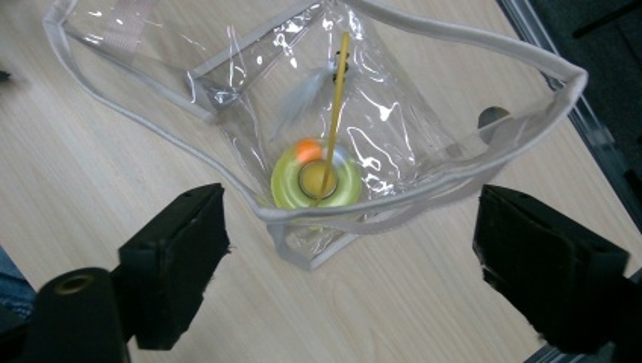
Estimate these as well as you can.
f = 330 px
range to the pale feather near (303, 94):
36.2 centimetres
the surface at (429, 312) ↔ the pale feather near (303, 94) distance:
28.6 centimetres
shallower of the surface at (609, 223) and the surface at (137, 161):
The surface at (137, 161)
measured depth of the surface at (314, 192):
30.6 centimetres
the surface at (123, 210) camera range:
34.1 centimetres
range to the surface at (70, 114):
33.8 centimetres
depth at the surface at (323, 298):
36.3 centimetres
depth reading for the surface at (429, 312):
37.7 centimetres
